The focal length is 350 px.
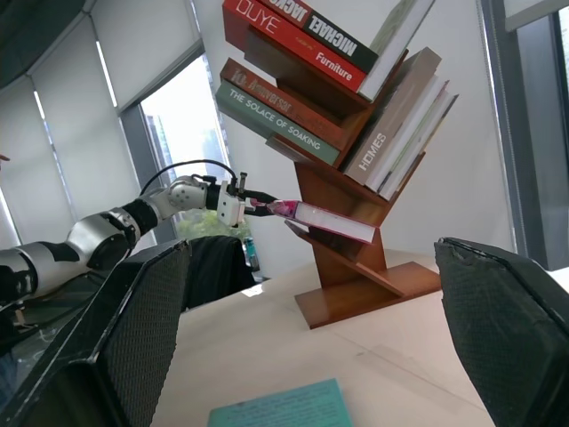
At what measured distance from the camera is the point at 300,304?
681mm

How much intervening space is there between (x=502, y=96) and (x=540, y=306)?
937mm

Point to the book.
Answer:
(330, 222)

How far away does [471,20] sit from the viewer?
827 mm

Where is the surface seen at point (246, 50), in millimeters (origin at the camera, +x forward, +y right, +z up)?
(579, -55, 269)

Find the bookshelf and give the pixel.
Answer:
(355, 268)

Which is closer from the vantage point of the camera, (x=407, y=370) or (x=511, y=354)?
(x=511, y=354)

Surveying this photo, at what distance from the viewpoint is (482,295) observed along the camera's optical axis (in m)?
0.077

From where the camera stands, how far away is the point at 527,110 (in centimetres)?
80.9

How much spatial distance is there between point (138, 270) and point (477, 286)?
75 millimetres

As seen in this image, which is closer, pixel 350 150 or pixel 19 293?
pixel 19 293

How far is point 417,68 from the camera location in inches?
20.41

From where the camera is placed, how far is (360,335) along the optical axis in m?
0.514

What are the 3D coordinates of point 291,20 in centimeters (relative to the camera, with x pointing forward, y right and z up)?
(47.6, 1.6, 26.3)

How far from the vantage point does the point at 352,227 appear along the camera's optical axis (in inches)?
23.54

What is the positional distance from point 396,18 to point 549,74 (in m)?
0.527

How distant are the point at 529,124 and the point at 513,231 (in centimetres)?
25.8

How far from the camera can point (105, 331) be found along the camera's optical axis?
6.0 centimetres

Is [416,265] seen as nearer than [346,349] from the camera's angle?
No
